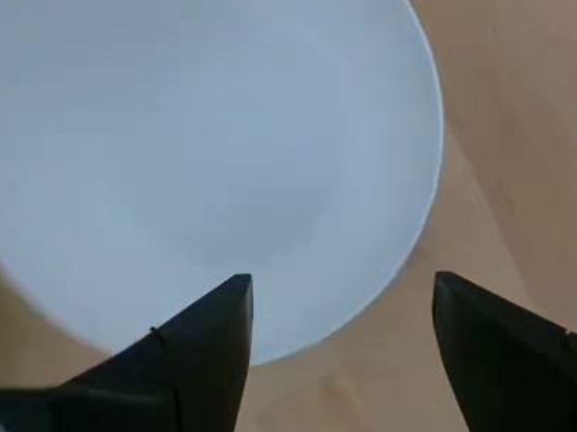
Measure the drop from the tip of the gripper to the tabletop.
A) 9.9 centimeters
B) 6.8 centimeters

A

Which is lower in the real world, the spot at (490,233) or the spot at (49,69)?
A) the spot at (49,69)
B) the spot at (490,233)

B

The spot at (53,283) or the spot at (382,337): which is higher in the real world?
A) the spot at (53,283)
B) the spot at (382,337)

A

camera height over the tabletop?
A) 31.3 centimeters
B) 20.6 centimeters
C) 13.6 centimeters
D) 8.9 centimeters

B

